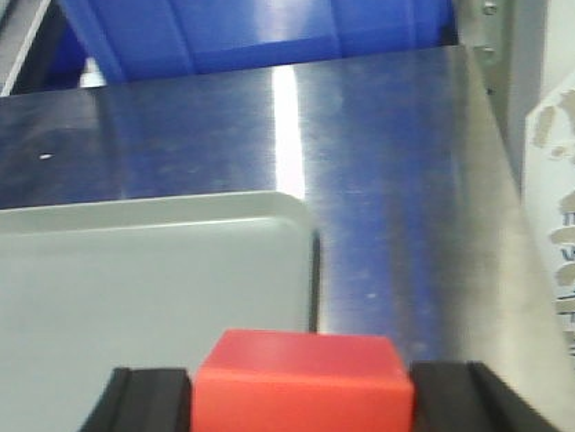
Of the point at (131, 362) and the point at (8, 15), the more remote from the camera is the point at (8, 15).
The depth at the point at (543, 236) is 0.922 m.
The point at (543, 236) and the point at (131, 362) sit about 0.703 m from each other.
Measured point to point, the point at (334, 291) and the point at (392, 195) are 0.088 m apart.
The camera's distance to the point at (392, 195) comes out to 0.434 m.
Looking at the point at (200, 247) and the point at (508, 392), the camera sits closer to the point at (508, 392).
The 3D distance between the point at (508, 392) and the point at (8, 15) comes to 0.804 m.
